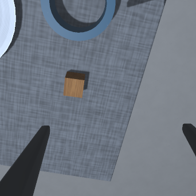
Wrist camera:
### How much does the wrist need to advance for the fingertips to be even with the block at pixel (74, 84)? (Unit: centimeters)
~24.8 cm

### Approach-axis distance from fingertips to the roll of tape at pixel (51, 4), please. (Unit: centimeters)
~24.2 cm

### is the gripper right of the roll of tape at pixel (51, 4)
yes

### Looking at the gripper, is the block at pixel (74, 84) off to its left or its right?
left

